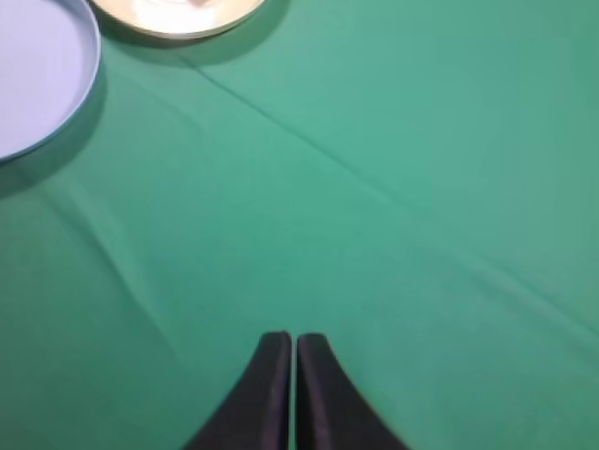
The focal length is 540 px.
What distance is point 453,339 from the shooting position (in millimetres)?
420

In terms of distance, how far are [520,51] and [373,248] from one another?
23.4 centimetres

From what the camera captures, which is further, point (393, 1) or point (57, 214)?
point (393, 1)

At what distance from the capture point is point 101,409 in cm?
38.2

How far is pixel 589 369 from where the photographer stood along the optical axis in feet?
1.377

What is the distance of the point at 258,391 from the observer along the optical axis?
0.291ft

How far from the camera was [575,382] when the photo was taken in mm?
416

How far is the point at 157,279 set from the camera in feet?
1.357

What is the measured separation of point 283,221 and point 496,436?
0.737ft

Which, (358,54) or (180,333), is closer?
(180,333)

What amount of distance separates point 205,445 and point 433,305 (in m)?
0.374

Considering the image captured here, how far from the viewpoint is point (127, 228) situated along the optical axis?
422 millimetres

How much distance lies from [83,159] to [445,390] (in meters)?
0.335

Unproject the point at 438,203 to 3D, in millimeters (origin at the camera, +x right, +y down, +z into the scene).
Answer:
(116, -18, 450)

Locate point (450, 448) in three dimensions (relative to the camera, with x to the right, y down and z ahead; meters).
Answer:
(0.109, 0.161, 0.398)

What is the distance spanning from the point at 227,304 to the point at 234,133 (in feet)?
0.474

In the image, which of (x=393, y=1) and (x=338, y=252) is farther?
(x=393, y=1)

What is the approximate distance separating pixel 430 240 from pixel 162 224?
8.51 inches

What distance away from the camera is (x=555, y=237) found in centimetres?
44.7

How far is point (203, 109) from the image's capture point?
45.9 cm

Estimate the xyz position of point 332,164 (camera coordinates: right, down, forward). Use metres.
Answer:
(0.028, -0.052, 0.454)
